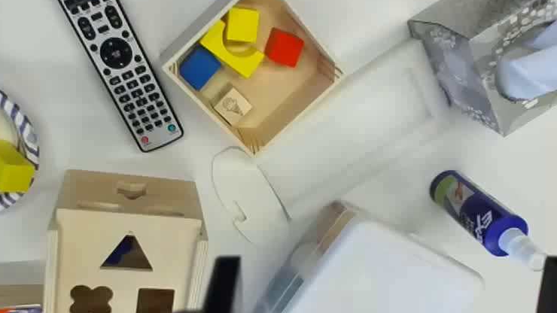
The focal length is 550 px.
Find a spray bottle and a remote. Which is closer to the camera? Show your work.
Spray bottle: pixel (477, 212), depth ~ 62.5 cm
Remote: pixel (111, 47), depth ~ 53.6 cm
Depths: 53.6 < 62.5
Closer to the camera: remote
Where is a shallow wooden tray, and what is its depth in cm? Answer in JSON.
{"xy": [311, 89], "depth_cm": 58.9}
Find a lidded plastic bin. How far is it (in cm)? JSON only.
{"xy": [379, 294], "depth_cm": 63.7}
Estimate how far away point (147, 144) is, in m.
0.587
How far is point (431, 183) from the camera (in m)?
0.718
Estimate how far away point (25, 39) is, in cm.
53.4
